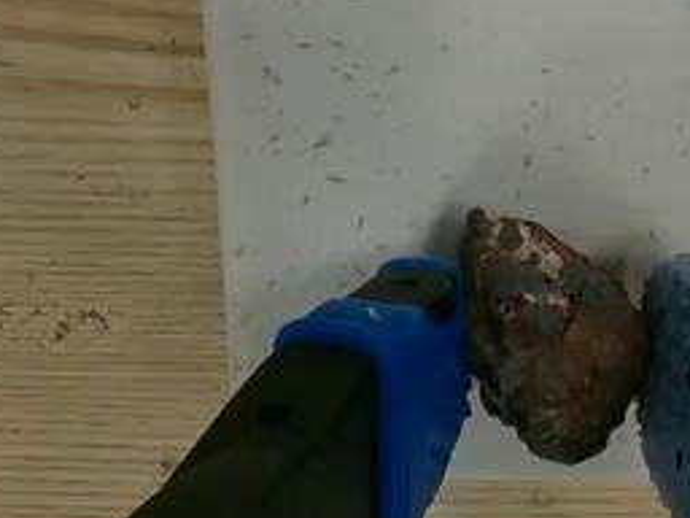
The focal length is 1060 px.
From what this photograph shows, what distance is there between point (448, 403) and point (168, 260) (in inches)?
1.49

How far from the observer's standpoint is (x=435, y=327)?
0.120 m

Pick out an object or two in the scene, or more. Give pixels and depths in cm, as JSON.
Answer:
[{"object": "streak plate", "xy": [510, 22], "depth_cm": 10.0}, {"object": "mineral", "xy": [548, 335], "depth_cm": 12.3}]

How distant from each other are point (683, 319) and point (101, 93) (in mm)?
70

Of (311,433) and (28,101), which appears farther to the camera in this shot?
(28,101)

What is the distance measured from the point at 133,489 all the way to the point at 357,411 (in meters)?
0.057

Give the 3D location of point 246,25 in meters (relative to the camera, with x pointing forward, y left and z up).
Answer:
(0.102, 0.009, 0.022)

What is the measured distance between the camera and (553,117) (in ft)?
0.342

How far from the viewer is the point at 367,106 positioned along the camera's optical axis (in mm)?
105

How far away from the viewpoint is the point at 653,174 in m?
0.107

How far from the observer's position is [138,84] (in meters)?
0.119

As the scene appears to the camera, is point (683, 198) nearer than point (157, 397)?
Yes

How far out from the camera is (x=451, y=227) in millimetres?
115

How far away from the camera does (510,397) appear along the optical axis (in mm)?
128

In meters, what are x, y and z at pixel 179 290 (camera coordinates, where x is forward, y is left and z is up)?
(0.133, 0.020, -0.004)

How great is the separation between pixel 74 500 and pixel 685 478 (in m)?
0.084

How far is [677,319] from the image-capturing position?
0.394 ft

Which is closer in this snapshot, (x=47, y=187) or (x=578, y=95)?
(x=578, y=95)
